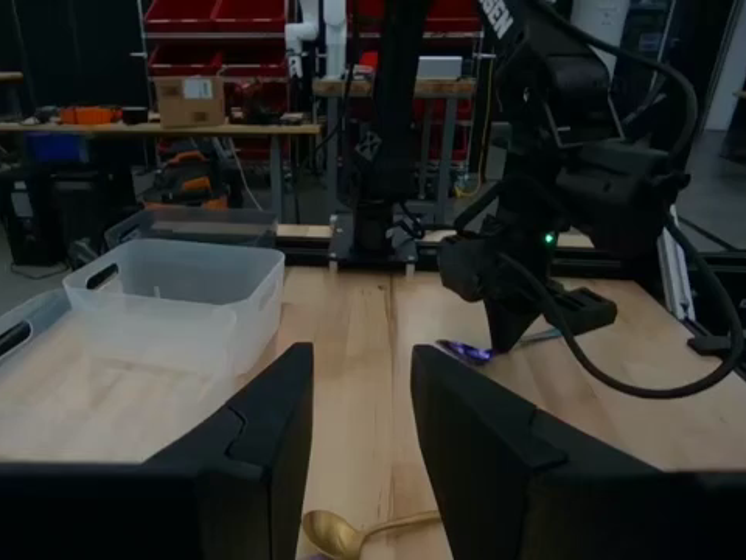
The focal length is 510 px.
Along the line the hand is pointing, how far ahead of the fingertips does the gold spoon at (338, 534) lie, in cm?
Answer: Roughly 14cm.
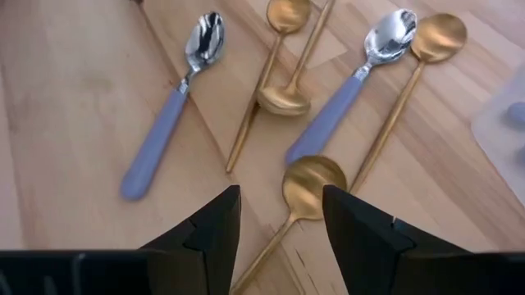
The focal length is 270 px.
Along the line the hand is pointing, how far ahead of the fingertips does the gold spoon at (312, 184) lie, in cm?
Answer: Roughly 4cm.
